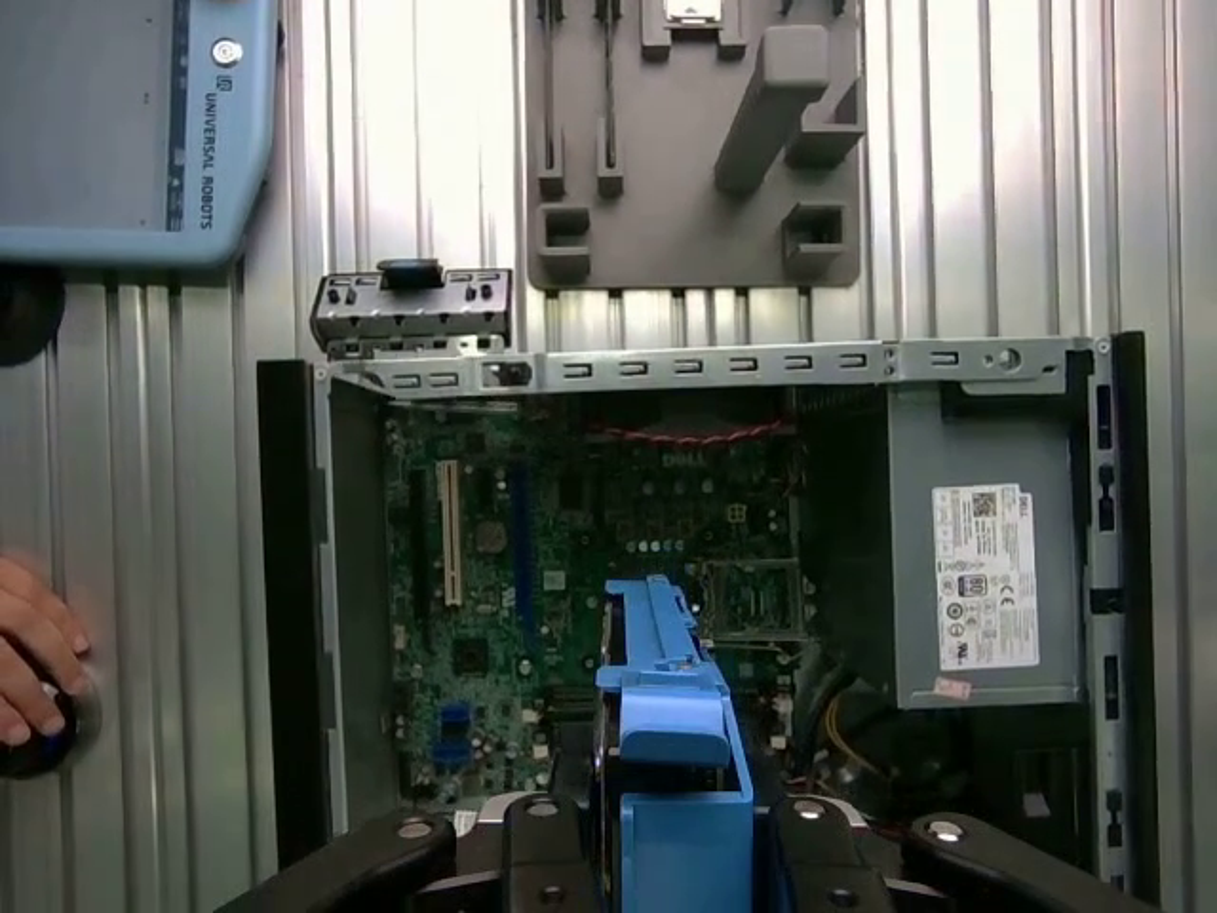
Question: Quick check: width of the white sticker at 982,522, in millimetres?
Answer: Roughly 42 millimetres

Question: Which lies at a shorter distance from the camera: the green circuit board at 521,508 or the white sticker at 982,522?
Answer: The white sticker

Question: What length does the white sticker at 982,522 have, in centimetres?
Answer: Roughly 7.7 centimetres

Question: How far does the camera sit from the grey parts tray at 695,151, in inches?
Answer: Roughly 18.3 inches

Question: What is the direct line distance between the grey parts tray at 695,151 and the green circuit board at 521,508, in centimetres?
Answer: Roughly 24.5 centimetres

